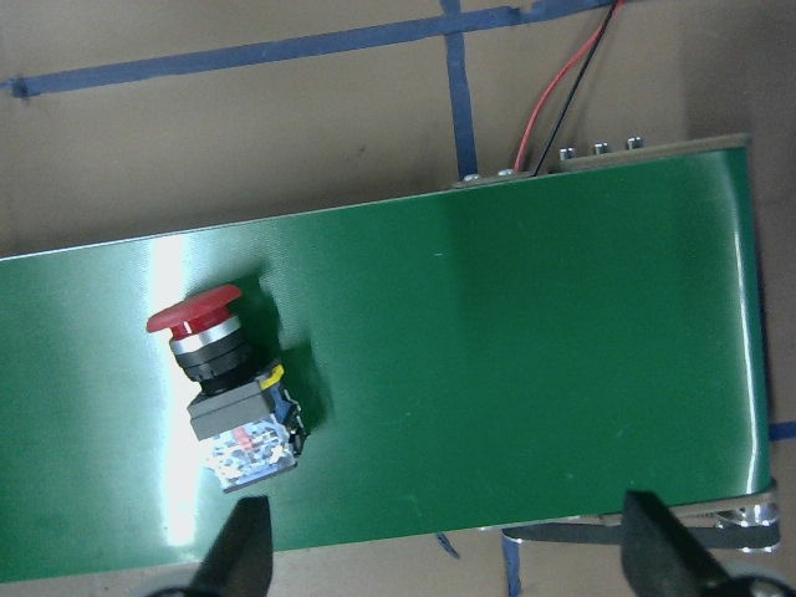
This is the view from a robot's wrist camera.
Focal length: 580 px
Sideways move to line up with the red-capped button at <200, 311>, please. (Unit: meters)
0.088 to the left
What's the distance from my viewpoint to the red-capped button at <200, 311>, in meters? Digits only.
0.221
